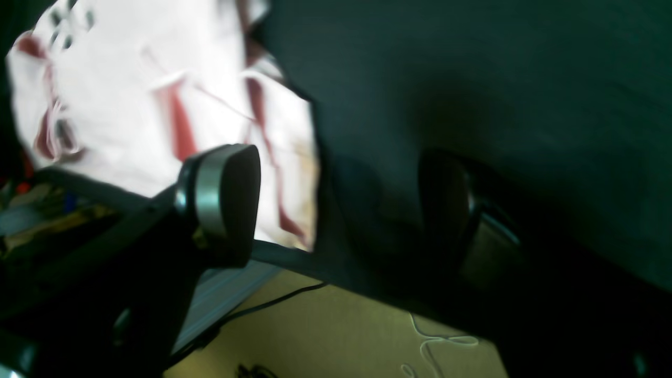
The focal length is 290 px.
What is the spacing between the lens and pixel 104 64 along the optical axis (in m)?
0.244

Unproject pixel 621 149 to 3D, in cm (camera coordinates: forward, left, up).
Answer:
(10.2, -10.2, 1.4)

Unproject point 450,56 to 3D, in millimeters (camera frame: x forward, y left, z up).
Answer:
(120, -47, 55)

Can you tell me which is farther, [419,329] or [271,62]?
[419,329]

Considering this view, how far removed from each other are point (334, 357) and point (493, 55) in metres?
1.511

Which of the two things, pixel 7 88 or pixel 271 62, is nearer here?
pixel 271 62

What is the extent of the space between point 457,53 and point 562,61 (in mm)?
37

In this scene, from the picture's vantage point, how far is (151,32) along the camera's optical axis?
0.198m

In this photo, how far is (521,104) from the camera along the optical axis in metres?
0.113

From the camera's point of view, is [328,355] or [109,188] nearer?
[109,188]

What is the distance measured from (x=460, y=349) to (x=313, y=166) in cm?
112.3

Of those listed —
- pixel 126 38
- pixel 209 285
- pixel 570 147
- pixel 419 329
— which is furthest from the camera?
pixel 419 329

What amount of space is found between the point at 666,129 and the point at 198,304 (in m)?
0.391

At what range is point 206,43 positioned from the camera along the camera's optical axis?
0.173 m

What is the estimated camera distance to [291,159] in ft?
0.569

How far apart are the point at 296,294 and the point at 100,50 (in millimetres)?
1262

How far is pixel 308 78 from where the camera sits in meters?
0.158

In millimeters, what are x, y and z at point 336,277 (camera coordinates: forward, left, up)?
(199, 0, -61)

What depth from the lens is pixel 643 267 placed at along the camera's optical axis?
10.9cm

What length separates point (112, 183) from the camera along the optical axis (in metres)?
0.345

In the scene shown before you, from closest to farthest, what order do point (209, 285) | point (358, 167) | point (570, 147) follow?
point (570, 147), point (358, 167), point (209, 285)

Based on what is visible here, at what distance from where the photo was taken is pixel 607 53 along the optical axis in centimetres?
9.6

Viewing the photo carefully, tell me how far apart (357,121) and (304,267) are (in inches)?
4.63
